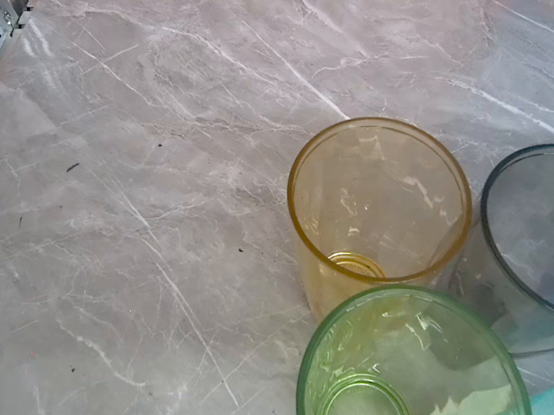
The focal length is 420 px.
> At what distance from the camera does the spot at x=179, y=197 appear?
Around 360 millimeters.
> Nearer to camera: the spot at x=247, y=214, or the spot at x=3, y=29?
Should be the spot at x=247, y=214.
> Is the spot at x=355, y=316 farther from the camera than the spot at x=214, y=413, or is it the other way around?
I think the spot at x=214, y=413.
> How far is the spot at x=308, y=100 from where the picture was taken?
It's roughly 405 millimeters from the lens.
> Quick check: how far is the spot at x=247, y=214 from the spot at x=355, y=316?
Estimated: 193 millimeters.
